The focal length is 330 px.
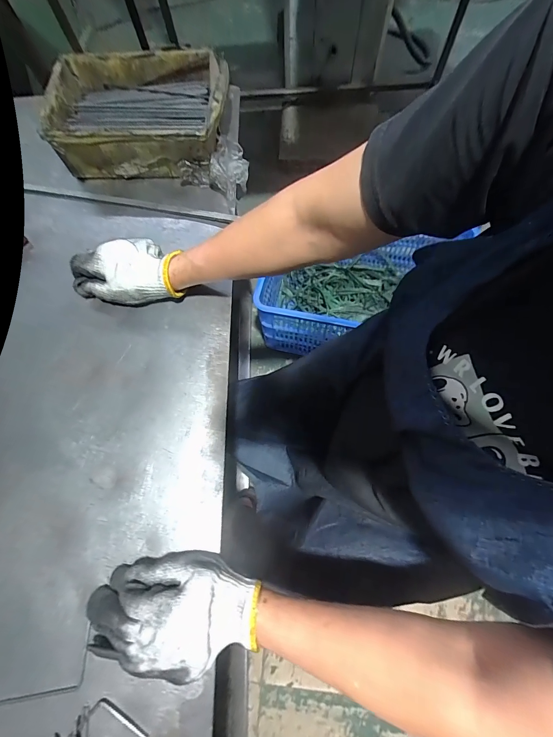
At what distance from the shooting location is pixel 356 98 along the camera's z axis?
1.405 m

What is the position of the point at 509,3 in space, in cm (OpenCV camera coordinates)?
(117.3, -183.9, 163.9)

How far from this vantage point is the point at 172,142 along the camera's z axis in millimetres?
453

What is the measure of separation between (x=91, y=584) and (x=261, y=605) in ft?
0.599

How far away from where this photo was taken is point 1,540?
357 millimetres

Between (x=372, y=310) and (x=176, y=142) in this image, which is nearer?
(x=176, y=142)

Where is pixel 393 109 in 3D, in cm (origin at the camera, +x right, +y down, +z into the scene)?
(53.5, -118.4, 148.8)

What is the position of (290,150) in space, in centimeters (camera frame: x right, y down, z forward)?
(6.0, -95.5, 142.7)

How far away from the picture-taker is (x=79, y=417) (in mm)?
401

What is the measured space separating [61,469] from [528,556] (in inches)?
17.38

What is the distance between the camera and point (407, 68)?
1.631 m

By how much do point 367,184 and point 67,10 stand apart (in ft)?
6.958

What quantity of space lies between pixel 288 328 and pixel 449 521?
81.9cm

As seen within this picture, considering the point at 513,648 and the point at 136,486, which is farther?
the point at 136,486

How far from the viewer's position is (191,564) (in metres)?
0.328

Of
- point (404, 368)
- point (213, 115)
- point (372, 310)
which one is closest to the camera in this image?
point (404, 368)

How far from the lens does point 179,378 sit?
16.50 inches

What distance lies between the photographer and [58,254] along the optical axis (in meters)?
0.478

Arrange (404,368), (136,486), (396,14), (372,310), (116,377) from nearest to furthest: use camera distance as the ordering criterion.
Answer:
(404,368)
(136,486)
(116,377)
(372,310)
(396,14)

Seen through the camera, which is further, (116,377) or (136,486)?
(116,377)

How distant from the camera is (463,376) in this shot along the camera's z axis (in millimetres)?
215

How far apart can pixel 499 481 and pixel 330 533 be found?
11.83 inches

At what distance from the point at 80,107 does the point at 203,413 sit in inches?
19.91
